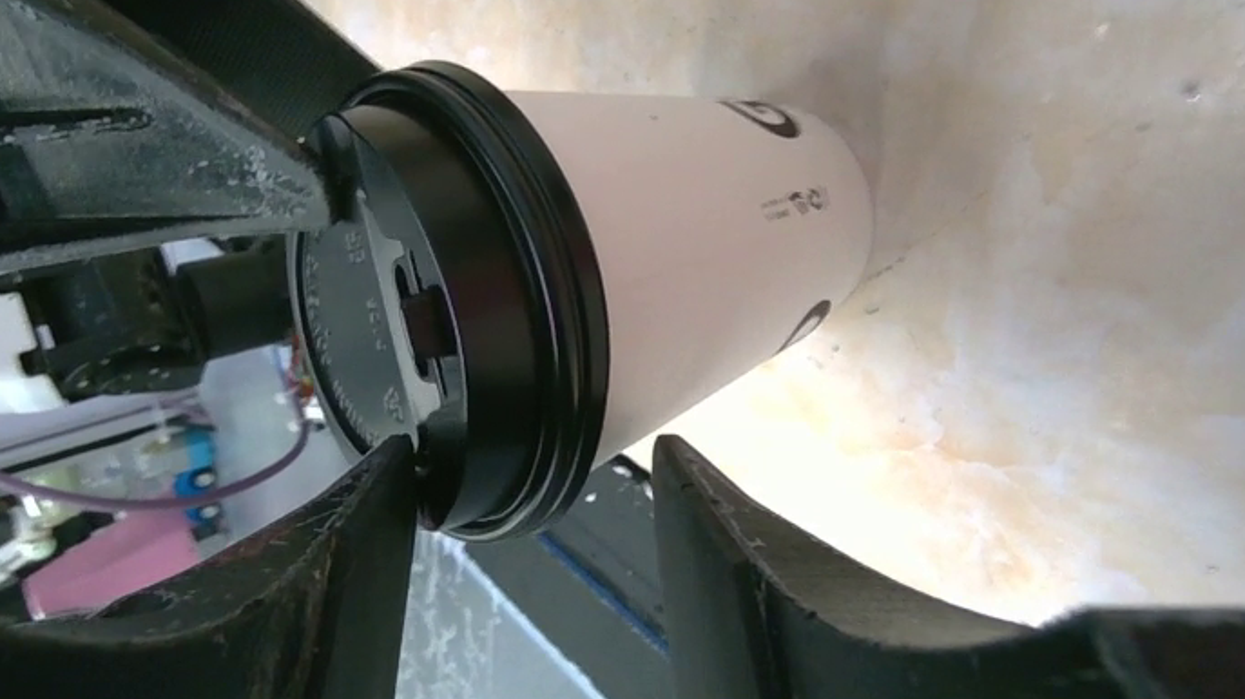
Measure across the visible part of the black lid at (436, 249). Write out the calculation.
Real size ≈ 8.0 cm
Edges: (388, 73), (513, 532)
Size in the image = √((513 - 388)² + (532 - 73)²) = 476 px
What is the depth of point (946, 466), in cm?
19.4
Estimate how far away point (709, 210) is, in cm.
14.3
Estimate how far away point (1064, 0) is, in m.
0.149
